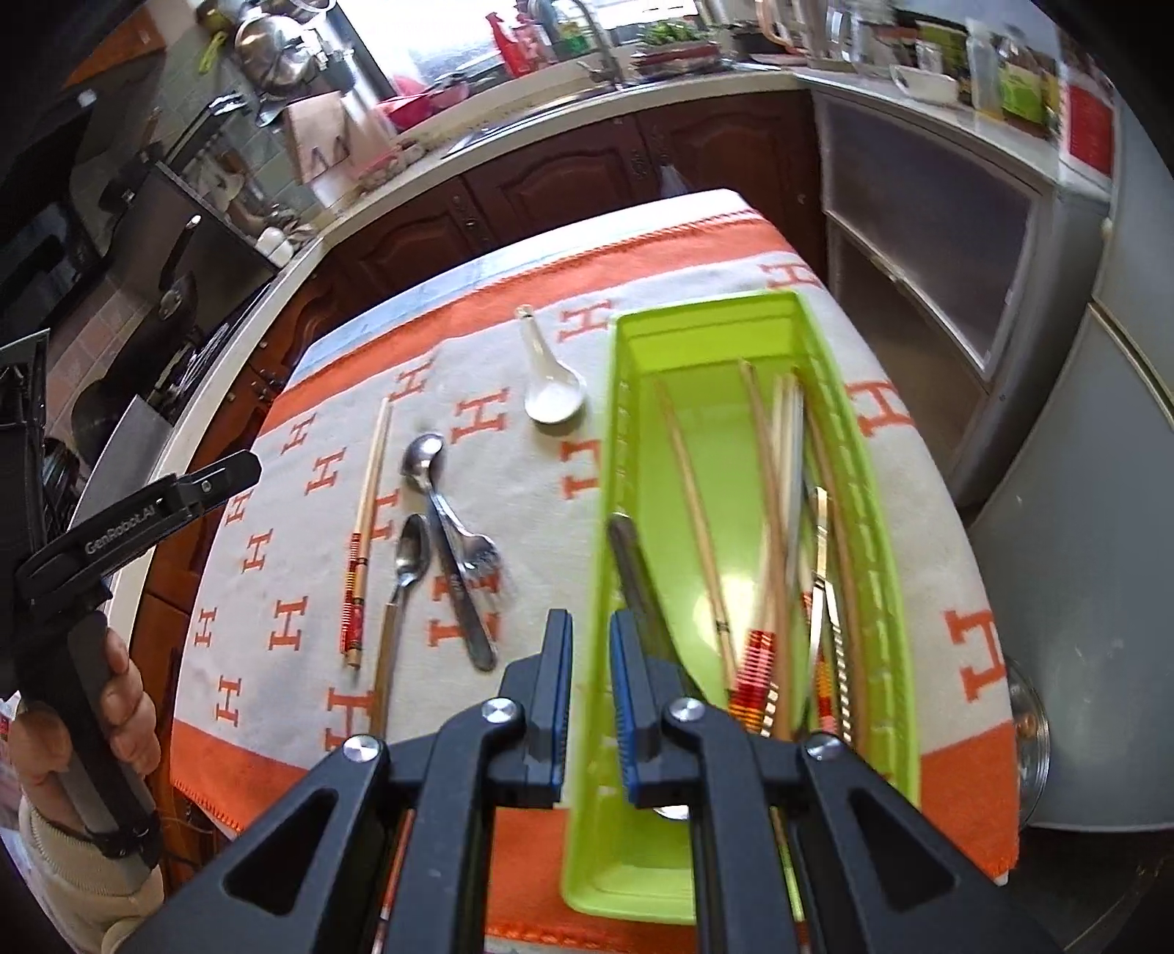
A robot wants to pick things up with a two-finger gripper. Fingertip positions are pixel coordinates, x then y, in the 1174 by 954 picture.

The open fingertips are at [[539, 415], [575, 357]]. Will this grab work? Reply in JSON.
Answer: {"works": false, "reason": "slips"}

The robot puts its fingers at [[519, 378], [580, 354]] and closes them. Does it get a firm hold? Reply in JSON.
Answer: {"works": true}

